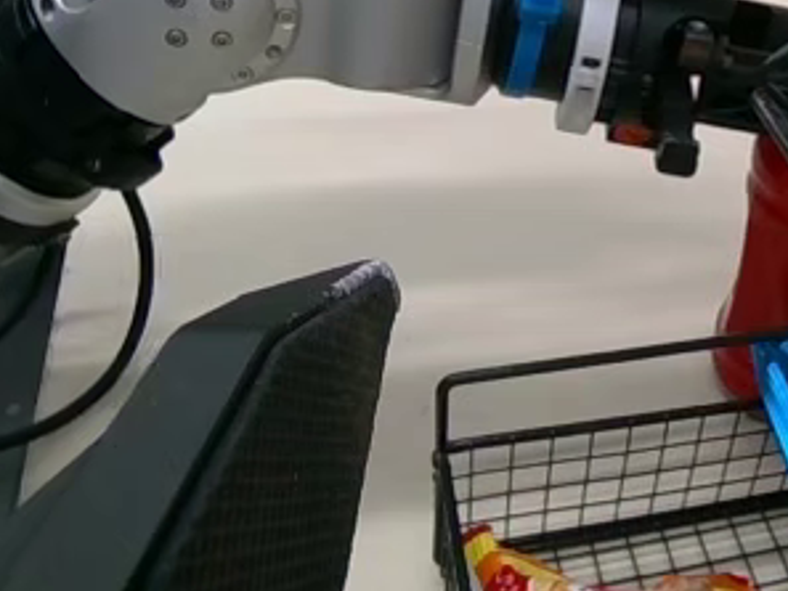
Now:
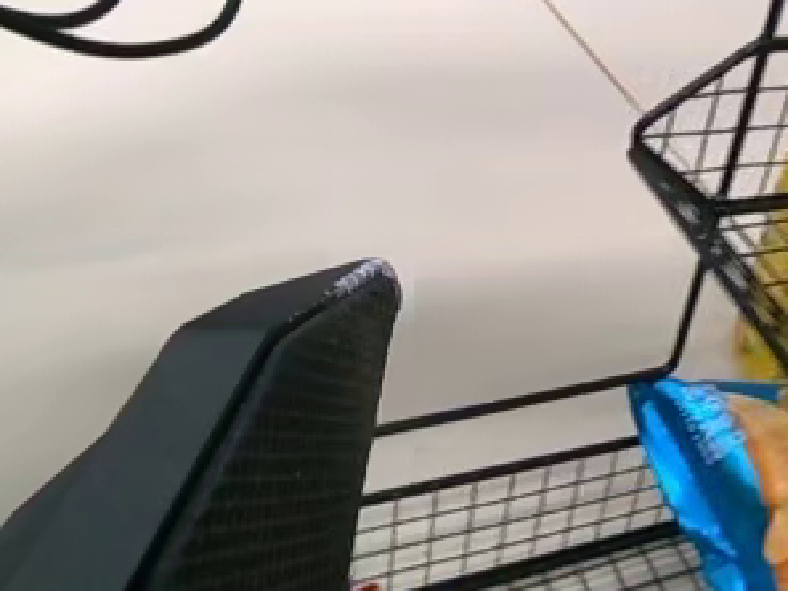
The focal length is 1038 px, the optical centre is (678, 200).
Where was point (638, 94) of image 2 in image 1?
out of view
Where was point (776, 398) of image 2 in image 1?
out of view
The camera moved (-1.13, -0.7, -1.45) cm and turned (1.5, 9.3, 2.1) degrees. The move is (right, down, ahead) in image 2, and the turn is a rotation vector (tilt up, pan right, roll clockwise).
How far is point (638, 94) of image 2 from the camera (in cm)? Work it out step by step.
Same point in image 1: out of view, so can't triangulate
Estimated depth ~ 65.0 cm
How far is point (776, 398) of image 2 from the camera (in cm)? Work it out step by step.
Same point in image 1: out of view, so can't triangulate
Estimated depth ~ 33.5 cm
